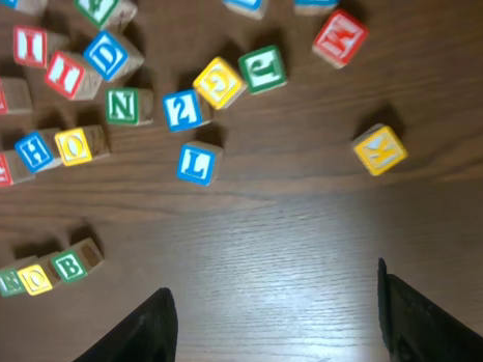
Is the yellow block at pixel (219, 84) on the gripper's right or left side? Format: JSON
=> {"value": "left"}
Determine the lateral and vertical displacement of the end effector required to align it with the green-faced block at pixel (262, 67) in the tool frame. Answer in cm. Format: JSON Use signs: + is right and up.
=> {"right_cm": -0.5, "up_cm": 4.5}
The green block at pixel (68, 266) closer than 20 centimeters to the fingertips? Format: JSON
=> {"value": false}
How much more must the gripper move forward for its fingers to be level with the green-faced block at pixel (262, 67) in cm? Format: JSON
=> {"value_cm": 20.7}
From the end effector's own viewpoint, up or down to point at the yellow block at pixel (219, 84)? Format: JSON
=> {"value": "up"}
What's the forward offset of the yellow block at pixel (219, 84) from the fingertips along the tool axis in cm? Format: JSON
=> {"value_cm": 20.9}
